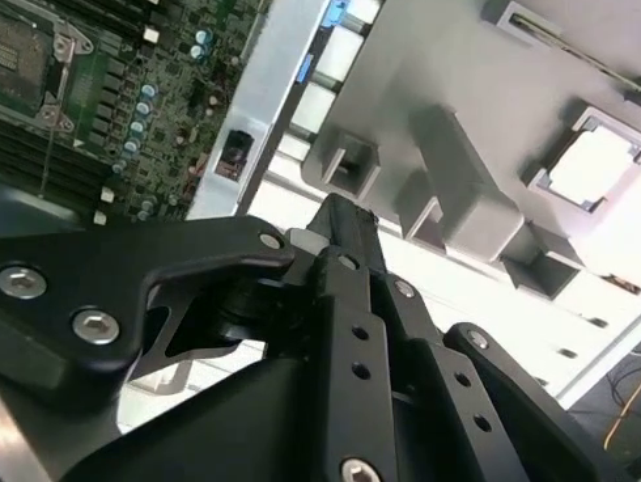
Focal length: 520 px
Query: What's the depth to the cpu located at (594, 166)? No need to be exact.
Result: ~35 centimetres
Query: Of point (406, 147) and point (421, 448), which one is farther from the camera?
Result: Point (406, 147)
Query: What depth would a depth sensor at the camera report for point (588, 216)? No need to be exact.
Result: ~39 centimetres
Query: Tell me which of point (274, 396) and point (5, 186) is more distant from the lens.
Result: Point (5, 186)
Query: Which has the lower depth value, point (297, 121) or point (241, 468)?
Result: Point (241, 468)
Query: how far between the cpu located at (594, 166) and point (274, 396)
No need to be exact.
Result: ~34 centimetres
